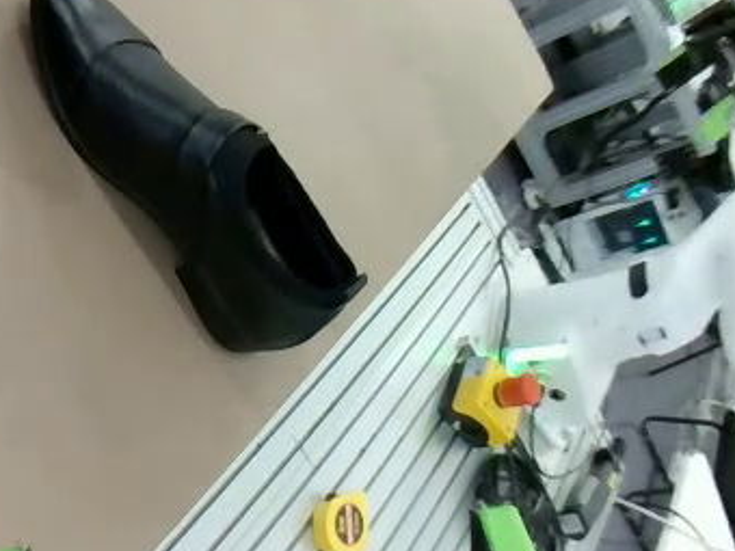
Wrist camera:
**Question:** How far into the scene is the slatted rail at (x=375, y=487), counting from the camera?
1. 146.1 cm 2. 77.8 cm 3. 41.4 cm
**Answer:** 2.

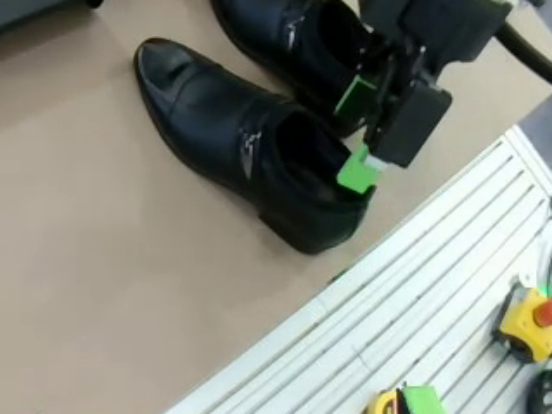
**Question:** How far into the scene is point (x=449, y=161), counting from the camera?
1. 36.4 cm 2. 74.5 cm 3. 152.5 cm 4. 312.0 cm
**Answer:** 2.

